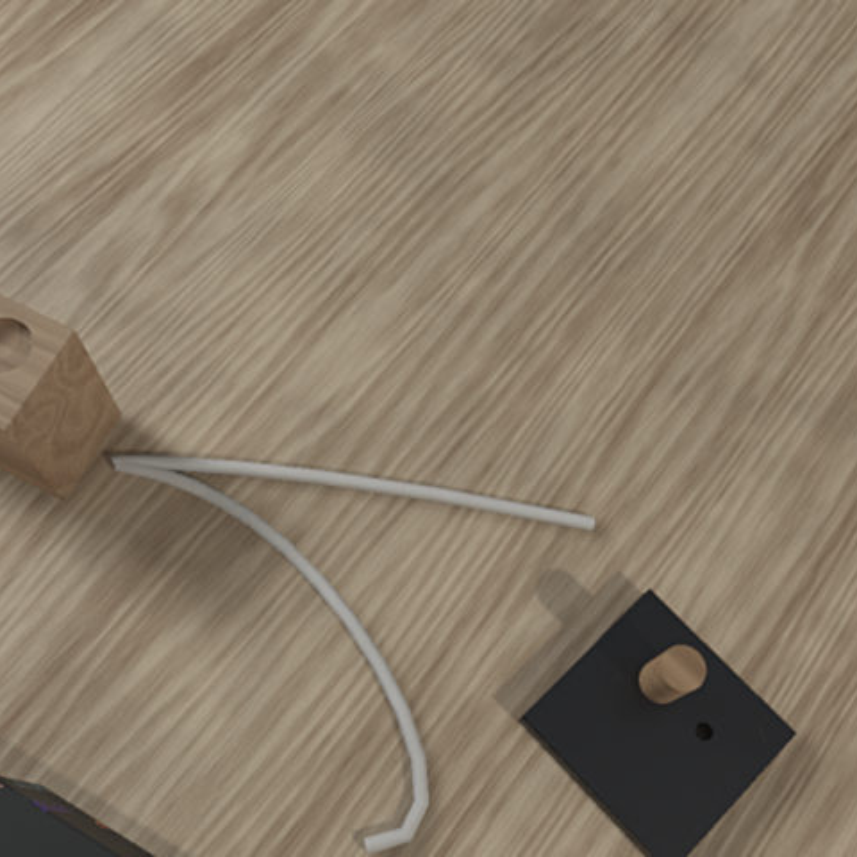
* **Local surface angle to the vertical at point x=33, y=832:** 90°
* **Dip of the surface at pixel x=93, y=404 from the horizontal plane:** 90°
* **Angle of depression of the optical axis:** 68°
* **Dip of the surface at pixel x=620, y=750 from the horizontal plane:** 0°
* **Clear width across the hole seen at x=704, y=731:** 0.7 cm
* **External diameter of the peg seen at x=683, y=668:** 1.6 cm
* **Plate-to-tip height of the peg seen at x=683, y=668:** 3.1 cm
